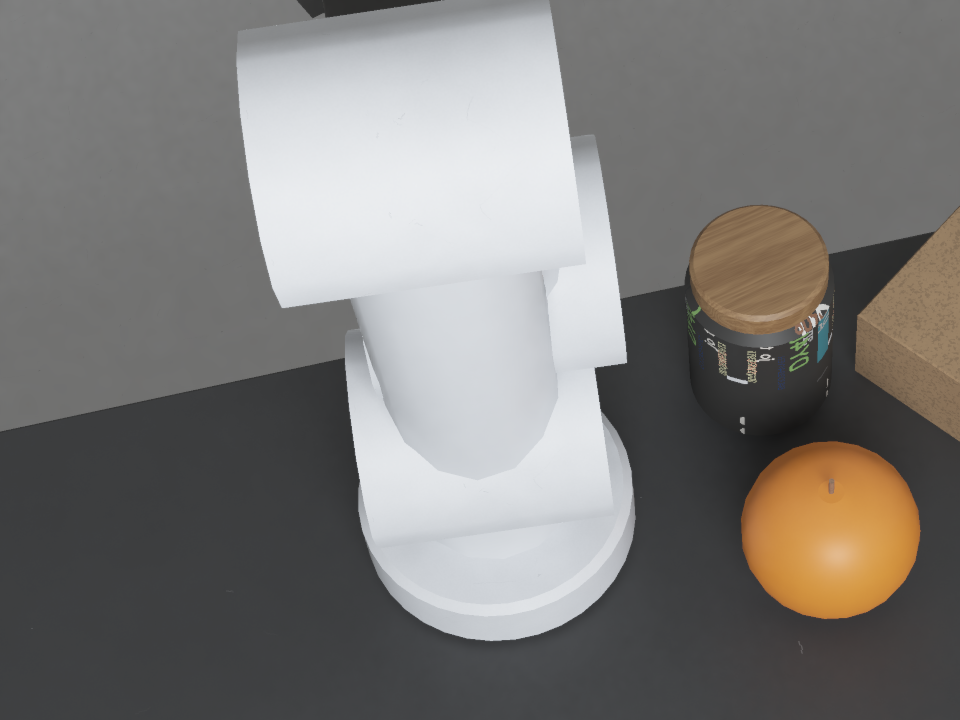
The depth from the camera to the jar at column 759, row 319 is 1.160 m.
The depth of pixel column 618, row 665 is 1.199 m.
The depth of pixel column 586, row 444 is 1.112 m.
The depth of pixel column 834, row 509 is 1.146 m.
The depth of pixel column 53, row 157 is 2.293 m.
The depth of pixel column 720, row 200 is 2.199 m.
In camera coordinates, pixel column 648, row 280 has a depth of 2.165 m.
